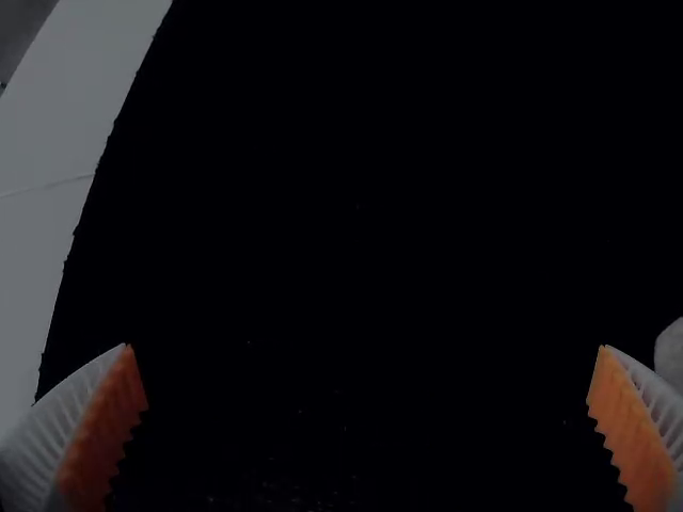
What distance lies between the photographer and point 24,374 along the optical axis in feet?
0.87

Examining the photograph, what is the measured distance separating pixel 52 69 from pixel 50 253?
0.673 feet

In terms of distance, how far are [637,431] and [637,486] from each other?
0.01 meters

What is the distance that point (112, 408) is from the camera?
0.10 metres

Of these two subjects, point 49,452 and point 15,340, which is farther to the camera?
point 15,340

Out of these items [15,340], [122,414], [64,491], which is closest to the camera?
[64,491]

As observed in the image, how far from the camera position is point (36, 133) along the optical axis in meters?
0.36

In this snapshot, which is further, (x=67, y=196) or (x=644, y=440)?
(x=67, y=196)

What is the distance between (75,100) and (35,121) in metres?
0.04

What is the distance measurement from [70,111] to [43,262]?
128mm

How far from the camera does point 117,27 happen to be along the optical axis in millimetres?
397

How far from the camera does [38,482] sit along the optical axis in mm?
76

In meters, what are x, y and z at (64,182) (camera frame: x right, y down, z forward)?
(-0.197, -0.054, 0.325)

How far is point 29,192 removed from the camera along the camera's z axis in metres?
0.33

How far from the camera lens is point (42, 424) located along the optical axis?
0.09 metres

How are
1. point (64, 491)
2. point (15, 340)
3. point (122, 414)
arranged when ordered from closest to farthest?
point (64, 491), point (122, 414), point (15, 340)

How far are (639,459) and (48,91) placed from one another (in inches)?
18.21

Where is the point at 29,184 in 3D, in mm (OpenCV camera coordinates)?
(-237, -57, 336)

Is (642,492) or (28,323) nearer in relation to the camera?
(642,492)

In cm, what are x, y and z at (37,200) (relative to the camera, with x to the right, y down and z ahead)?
(-22.0, -4.4, 32.5)

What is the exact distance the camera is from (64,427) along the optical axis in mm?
89

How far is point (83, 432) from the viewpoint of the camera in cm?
9.0

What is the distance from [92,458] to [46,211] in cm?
28.4
